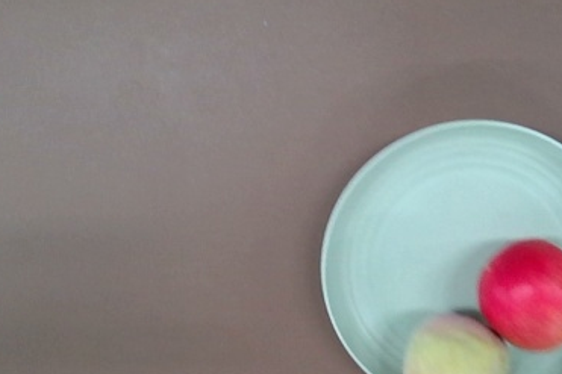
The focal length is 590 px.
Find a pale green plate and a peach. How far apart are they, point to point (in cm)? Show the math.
Pale green plate: pixel (427, 212), depth ≈ 44.7 cm
Peach: pixel (456, 362), depth ≈ 40.1 cm
Gap across the image ≈ 10.8 cm
Depth gap = 44.7 - 40.1 = 4.6 cm
Straight-line distance = √(gap across the image² + depth gap²) = √(10.8² + 4.6²) = 11.7 cm
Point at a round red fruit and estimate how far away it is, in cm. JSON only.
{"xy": [533, 294], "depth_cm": 38.7}
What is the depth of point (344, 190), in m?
0.454
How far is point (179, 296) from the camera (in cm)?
49.0
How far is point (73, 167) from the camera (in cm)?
47.3
